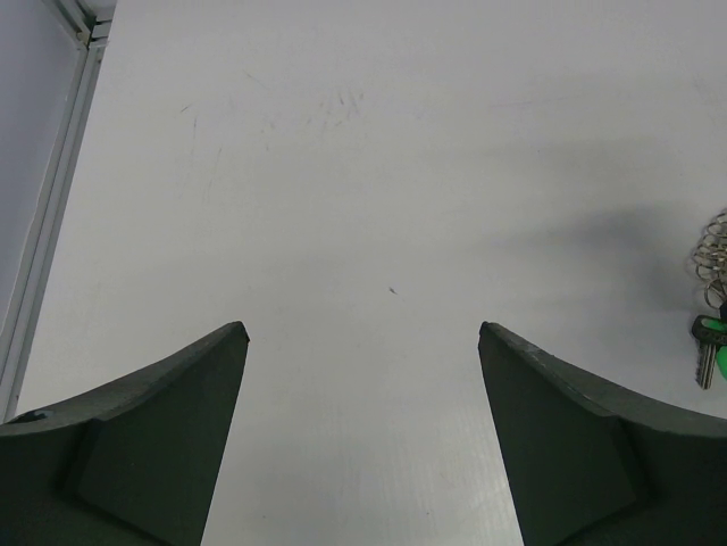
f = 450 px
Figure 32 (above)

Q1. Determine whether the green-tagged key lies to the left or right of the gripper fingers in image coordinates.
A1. right

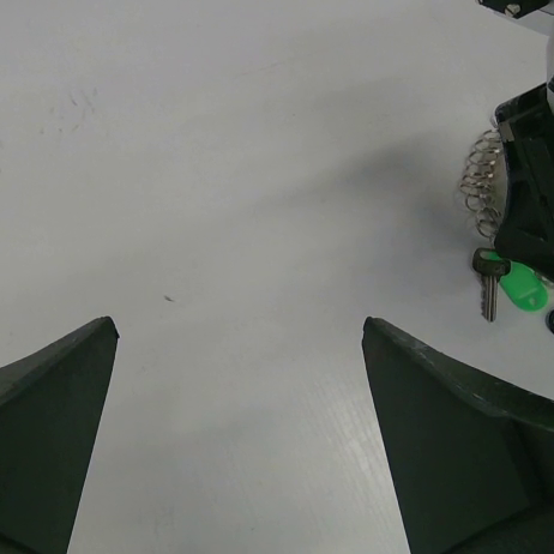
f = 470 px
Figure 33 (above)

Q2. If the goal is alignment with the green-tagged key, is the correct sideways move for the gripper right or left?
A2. right

